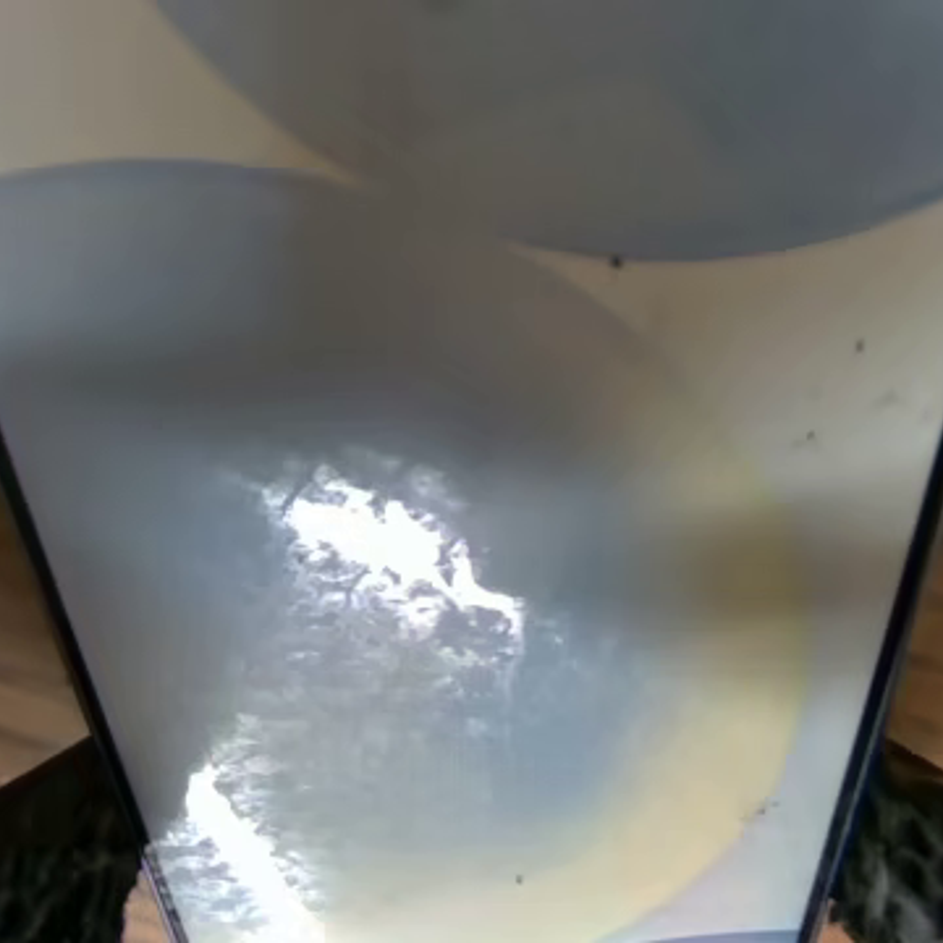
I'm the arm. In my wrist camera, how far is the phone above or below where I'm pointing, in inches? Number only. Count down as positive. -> -2.2
